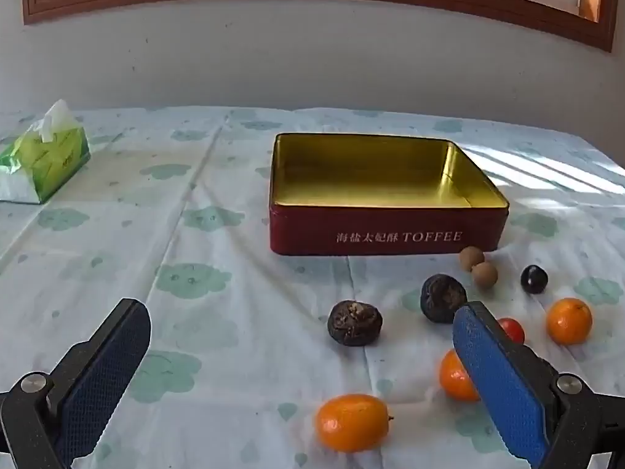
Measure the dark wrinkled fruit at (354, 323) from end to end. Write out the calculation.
True size ≈ 4.0 cm
Edges: (327, 318), (380, 329)
Size in pixels = √((380 − 327)² + (329 − 318)²) = 54 px
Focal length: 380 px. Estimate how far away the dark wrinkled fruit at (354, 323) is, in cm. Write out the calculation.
Distance from the camera = focal length × true size ÷ size in pixels = 380 × 4.0 ÷ 54 = 28.1 cm
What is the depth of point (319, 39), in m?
0.770
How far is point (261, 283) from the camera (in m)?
0.351
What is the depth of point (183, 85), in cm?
81.5
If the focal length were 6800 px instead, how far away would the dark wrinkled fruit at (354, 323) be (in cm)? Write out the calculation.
Distance from the camera = focal length × true size ÷ size in pixels = 6800 × 4.0 ÷ 54 = 503.7 cm
